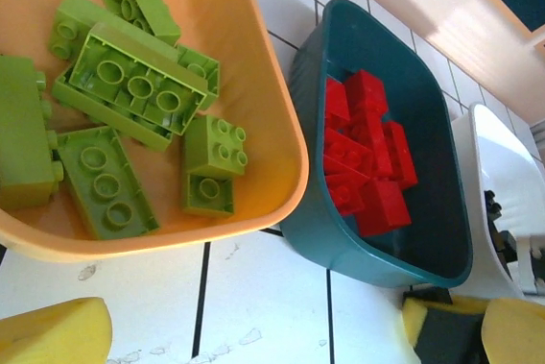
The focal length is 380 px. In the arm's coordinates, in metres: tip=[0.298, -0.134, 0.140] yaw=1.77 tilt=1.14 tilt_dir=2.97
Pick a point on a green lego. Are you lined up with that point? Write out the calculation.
Green lego: at (30, 175)
Spot straight below the gripper: (125, 360)
Gap right in the image ≈ -0.065 m
Gap up in the image ≈ 0.062 m
Image right, in the arm's axes = (cos(yaw), sin(yaw)) = (cos(1.77), sin(1.77)) = (-0.198, 0.980)
Image up, in the arm's axes = (-sin(yaw), cos(yaw)) = (-0.980, -0.198)
Move = gap right * image right + gap up * image up = -0.065 * (-0.198, 0.980) + 0.062 * (-0.980, -0.198) = (-0.048, -0.076) m
Goal = tip + move = (0.298, -0.134) + (-0.048, -0.076) = (0.250, -0.210) m
Distance to move = sqrt((-0.048)^2 + (-0.076)^2) = 0.090 m
Lined up (within 0.02 m)? 0.090 >= 0.02, so no
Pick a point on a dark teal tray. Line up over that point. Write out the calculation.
Dark teal tray: at (429, 252)
Spot straight below the gripper: (125, 360)
Gap right in the image ≈ 0.220 m
Gap up in the image ≈ 0.095 m
Image right, in the arm's axes = (cos(yaw), sin(yaw)) = (cos(1.77), sin(1.77)) = (-0.198, 0.980)
Image up, in the arm's axes = (-sin(yaw), cos(yaw)) = (-0.980, -0.198)
Move = gap right * image right + gap up * image up = 0.220 * (-0.198, 0.980) + 0.095 * (-0.980, -0.198) = (-0.137, 0.197) m
Goal = tip + move = (0.298, -0.134) + (-0.137, 0.197) = (0.161, 0.063) m
Distance to move = sqrt((-0.137)^2 + 0.197^2) = 0.240 m
Lined up to begin with (within 0.02 m)? 0.240 >= 0.02, so no
